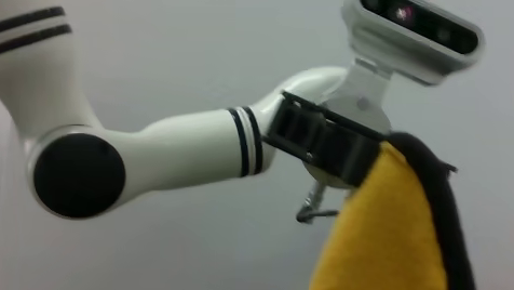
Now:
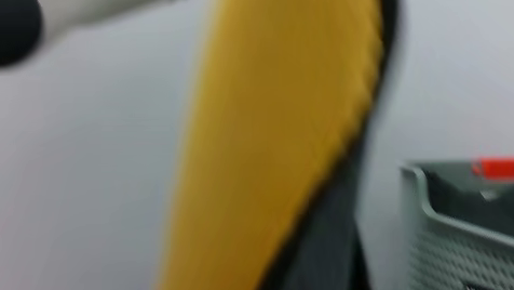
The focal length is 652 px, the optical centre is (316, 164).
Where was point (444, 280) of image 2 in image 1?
out of view
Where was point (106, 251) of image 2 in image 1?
out of view
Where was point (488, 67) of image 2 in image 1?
out of view
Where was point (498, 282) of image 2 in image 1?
out of view
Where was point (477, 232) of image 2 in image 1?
out of view
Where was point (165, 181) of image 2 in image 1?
out of view
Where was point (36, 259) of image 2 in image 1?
out of view
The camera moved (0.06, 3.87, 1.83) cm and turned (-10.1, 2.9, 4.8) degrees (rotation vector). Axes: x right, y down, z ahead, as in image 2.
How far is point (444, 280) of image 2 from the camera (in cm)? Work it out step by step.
Match in image 1: out of view, so can't triangulate
Estimated depth ~ 58.2 cm
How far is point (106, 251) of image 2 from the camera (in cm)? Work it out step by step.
Match in image 1: out of view, so can't triangulate
Estimated depth ~ 76.9 cm
